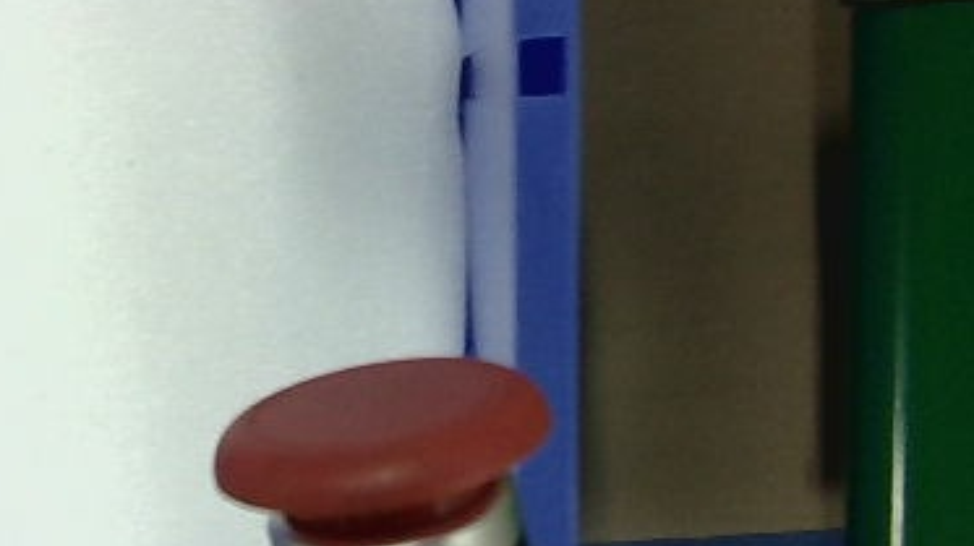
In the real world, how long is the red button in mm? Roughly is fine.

40

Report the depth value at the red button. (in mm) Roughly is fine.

138

